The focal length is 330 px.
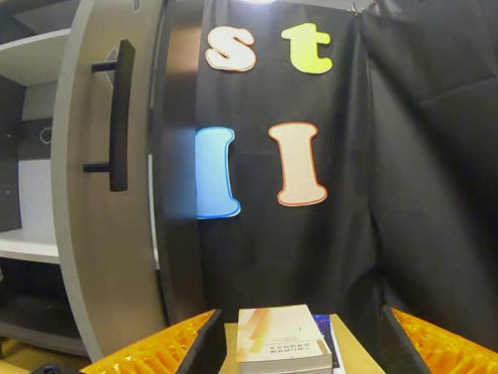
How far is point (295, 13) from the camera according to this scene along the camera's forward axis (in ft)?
3.821

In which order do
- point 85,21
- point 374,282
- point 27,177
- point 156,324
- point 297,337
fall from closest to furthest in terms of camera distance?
point 85,21, point 156,324, point 297,337, point 27,177, point 374,282

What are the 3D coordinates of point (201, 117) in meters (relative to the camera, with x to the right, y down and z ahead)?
(-0.162, -0.259, 1.024)

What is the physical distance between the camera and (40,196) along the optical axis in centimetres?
75.8

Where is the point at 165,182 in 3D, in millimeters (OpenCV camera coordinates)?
(-131, -7, 484)

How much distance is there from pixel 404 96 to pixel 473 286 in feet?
2.312

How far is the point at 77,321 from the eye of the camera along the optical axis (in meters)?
0.219

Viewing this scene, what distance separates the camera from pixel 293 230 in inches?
40.74

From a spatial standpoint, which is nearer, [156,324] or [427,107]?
[156,324]

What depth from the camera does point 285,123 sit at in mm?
1076

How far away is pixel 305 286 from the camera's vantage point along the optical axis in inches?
40.28

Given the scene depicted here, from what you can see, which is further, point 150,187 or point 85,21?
point 150,187

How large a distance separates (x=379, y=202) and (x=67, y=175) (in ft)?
3.275

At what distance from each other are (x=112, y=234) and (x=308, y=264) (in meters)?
0.833

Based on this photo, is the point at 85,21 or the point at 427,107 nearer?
the point at 85,21

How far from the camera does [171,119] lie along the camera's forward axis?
21.06 inches

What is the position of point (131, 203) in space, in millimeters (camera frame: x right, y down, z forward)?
(-150, 24, 387)

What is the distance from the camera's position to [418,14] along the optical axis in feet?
2.609

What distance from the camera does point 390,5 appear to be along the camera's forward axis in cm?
93.9

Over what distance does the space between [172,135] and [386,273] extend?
0.864 m

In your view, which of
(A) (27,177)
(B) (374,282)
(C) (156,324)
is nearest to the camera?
(C) (156,324)

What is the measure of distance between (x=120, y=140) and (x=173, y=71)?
33.2 centimetres

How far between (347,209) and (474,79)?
2.134 feet
